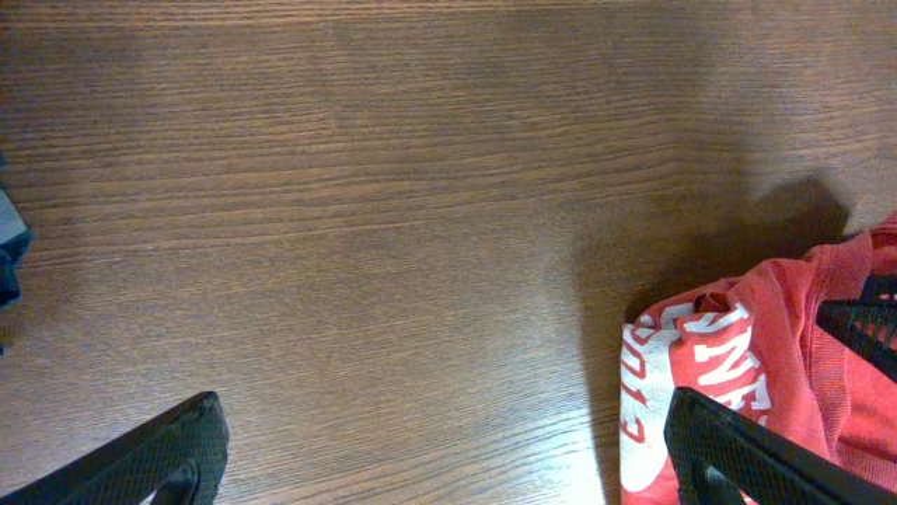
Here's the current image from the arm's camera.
(1) fingertips—the T-shirt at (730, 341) distance?
a. 198 mm
b. 98 mm
Solution: a. 198 mm
